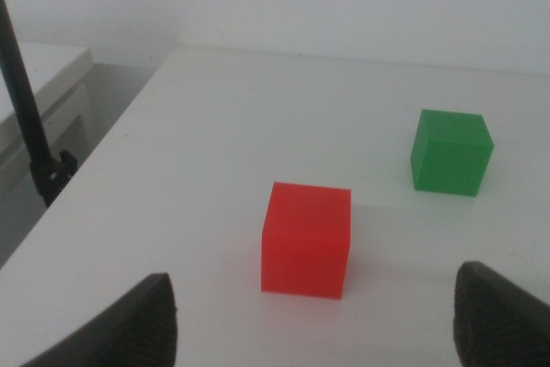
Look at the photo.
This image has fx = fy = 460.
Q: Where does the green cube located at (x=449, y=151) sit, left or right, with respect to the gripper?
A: Pretty sure it's right.
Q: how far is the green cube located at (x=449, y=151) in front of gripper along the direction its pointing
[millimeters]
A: 234 mm or so.
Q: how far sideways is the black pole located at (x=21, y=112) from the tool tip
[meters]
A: 0.249 m left.
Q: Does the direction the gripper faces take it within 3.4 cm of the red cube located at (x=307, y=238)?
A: no
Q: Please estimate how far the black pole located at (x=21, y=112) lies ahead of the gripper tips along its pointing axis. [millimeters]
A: Approximately 301 mm.
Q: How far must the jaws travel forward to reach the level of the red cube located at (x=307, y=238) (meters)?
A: The red cube located at (x=307, y=238) is 0.128 m ahead.
